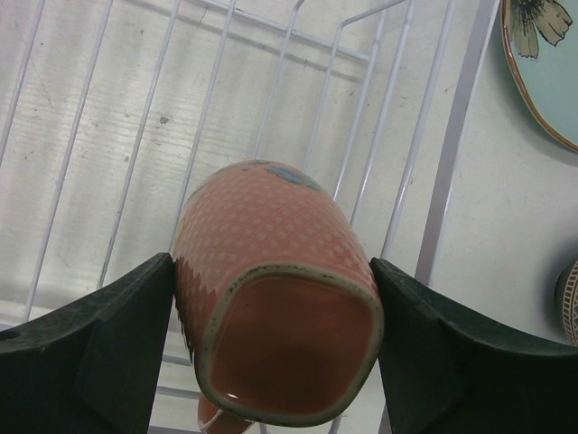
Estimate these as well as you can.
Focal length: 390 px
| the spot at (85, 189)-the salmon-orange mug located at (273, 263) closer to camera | the salmon-orange mug located at (273, 263) |
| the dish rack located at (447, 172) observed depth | 15.0cm |
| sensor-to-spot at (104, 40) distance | 21.9cm |
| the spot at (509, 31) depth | 26.1cm |
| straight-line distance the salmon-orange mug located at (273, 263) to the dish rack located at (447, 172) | 8.5cm |
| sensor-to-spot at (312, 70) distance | 24.9cm |
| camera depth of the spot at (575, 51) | 28.9cm |
